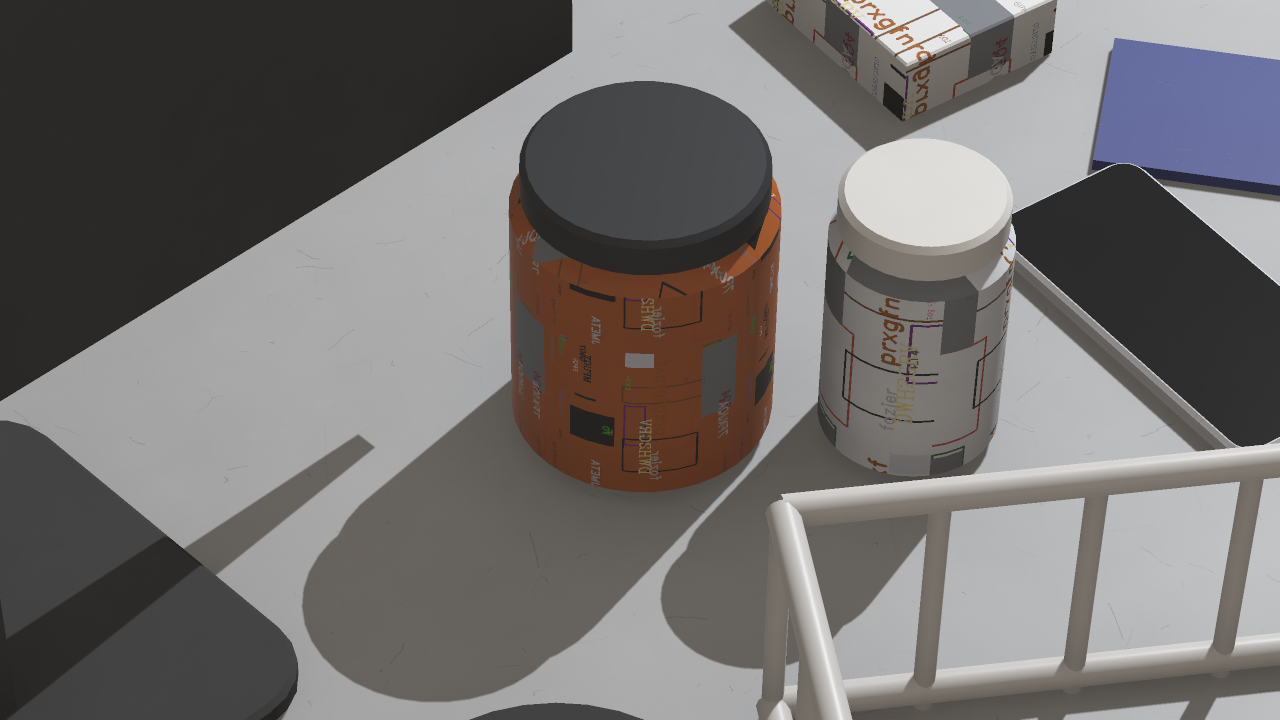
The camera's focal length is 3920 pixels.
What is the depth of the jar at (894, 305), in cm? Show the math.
Real span ≈ 6.0 cm
Edge pixels: (824, 301), (1008, 313)
Apparent span = √((1008 − 824)² + (313 − 301)²) = 184 px
Depth = focal length × real span ÷ apparent span = 3920 × 6.0 ÷ 184 = 127.8 cm
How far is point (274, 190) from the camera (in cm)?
122.9
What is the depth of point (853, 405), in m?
1.298
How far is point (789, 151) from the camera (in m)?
1.436
